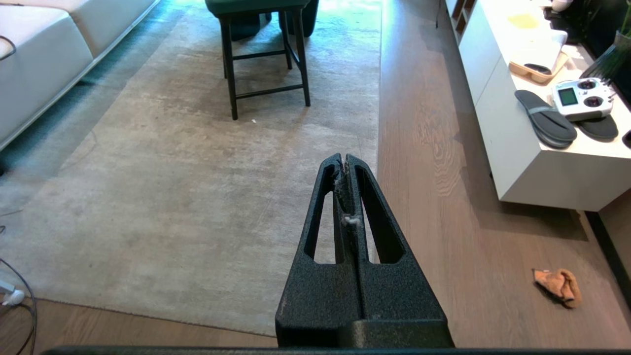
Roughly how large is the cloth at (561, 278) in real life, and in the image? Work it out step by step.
Physical size ≈ 10.5 cm
Edge pixels: (550, 293), (569, 270)
Size in pixels = √((569 - 550)² + (293 - 270)²) = 30 px
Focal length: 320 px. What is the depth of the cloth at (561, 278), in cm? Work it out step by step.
Distance = focal length · physical size / size in pixels = 320 · 10.5 / 30 = 112.0 cm
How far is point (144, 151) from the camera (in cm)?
151.9
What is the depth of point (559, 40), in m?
1.30
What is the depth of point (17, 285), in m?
1.13
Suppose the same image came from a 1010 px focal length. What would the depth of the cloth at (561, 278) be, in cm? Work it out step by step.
Distance = focal length · physical size / size in pixels = 1010 · 10.5 / 30 = 353.5 cm
